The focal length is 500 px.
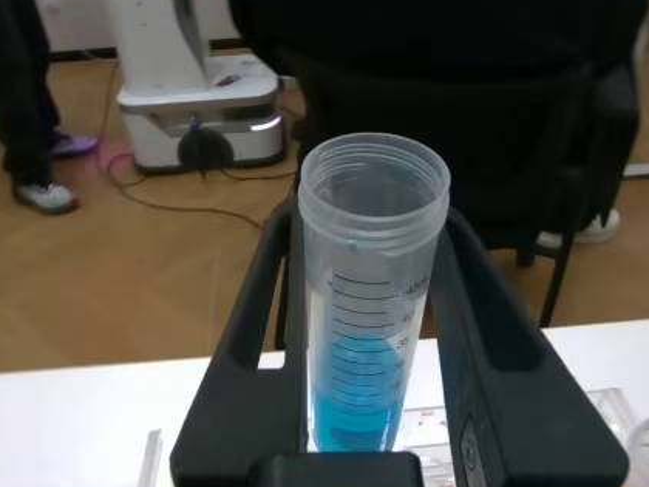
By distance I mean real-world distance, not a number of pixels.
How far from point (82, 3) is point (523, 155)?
9.144 feet

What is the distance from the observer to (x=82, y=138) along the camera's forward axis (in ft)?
6.675

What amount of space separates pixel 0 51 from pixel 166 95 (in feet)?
1.628

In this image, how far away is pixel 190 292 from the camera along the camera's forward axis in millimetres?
1399

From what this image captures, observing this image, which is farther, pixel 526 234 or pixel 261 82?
pixel 261 82

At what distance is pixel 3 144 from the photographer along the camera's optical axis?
1.615 meters

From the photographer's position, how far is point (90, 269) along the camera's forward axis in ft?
4.880

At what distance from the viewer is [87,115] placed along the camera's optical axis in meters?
2.287

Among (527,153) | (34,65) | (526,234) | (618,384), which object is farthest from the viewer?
(34,65)

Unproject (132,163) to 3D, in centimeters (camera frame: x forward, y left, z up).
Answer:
(194.6, 75.4, 31.6)

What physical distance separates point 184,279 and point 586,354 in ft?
4.074

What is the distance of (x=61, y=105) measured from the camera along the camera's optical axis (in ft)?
7.774

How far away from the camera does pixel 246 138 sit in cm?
180.8

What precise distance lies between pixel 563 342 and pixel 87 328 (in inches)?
49.25

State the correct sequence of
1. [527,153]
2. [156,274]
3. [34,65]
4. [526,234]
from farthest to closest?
[34,65], [156,274], [526,234], [527,153]

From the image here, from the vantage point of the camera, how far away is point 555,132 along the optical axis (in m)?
0.703

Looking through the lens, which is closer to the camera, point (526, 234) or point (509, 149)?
point (509, 149)

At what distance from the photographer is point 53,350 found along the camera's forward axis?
126.2 cm

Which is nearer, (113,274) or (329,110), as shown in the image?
(329,110)

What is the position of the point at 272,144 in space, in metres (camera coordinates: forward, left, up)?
(1.857, 0.192, 0.369)

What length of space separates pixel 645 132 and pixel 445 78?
1.783m

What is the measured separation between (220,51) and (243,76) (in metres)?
1.324

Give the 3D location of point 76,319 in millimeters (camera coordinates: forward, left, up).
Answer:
(1342, 669, -204)
